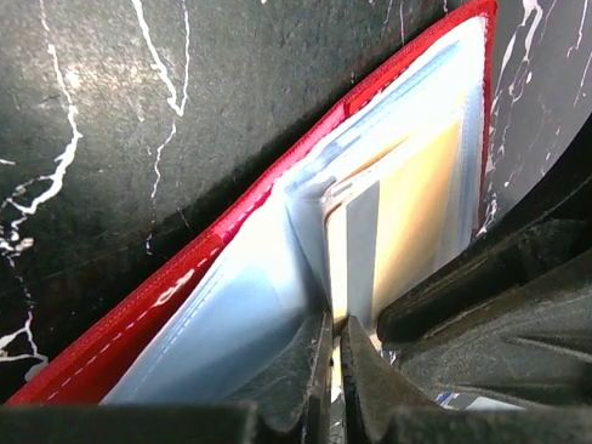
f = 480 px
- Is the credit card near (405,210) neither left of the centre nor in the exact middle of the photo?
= yes
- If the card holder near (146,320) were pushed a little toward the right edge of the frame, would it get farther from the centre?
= no
